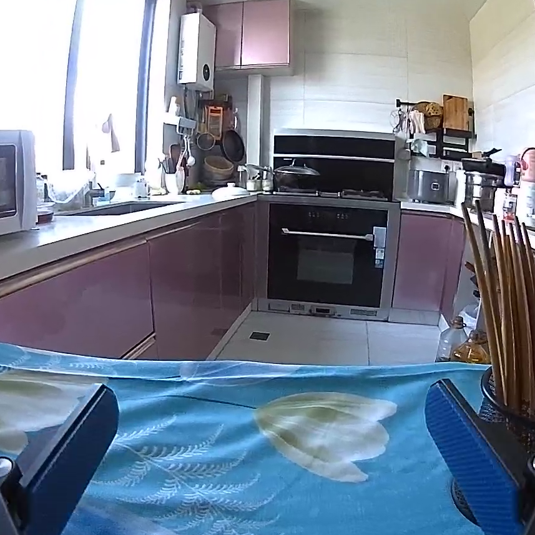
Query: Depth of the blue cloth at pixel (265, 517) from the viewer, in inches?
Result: roughly 8.8 in
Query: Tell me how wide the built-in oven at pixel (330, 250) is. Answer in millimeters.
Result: roughly 834 mm
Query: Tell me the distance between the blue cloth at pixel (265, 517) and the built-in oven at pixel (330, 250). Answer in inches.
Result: roughly 89.7 in
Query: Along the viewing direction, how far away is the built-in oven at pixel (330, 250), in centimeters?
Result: roughly 244.4 cm
